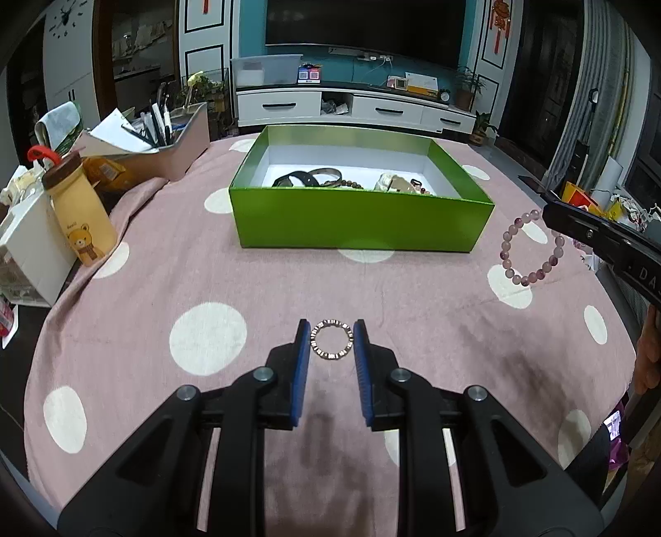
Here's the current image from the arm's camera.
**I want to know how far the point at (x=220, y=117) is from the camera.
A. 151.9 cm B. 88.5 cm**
A

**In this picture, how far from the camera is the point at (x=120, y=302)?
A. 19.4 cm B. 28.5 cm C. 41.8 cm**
A

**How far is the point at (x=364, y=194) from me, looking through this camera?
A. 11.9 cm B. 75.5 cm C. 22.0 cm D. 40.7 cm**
C

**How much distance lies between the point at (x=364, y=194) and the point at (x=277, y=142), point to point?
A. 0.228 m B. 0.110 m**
A

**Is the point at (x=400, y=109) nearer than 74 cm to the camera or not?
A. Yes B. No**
B

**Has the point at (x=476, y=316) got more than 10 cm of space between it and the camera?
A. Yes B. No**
A

